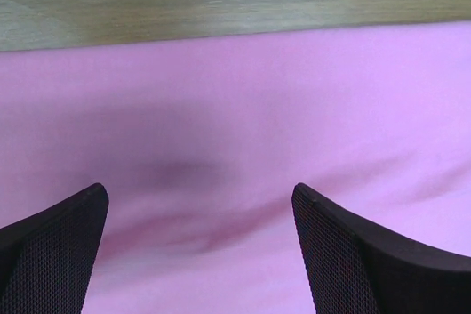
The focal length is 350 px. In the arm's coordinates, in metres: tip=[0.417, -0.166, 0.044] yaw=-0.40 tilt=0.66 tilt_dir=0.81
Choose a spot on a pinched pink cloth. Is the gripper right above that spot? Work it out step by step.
Pinched pink cloth: at (198, 133)
Where the gripper would land: (183, 168)
Error right in the image ≈ 0.009 m
Error up in the image ≈ 0.018 m
Image right, in the arm's axes = (cos(yaw), sin(yaw)) = (cos(-0.40), sin(-0.40)) = (0.921, -0.389)
Image up, in the arm's axes = (-sin(yaw), cos(yaw)) = (0.389, 0.921)
Move = error right · image right + error up · image up = 0.009 · (0.921, -0.389) + 0.018 · (0.389, 0.921) = (0.015, 0.013) m
Target = tip + move = (0.417, -0.166) + (0.015, 0.013) = (0.432, -0.153) m
Length of the move = √(0.015² + 0.013²) = 0.01985 m
Lined up (within 0.02 m)? 0.01985 < 0.02, so yes
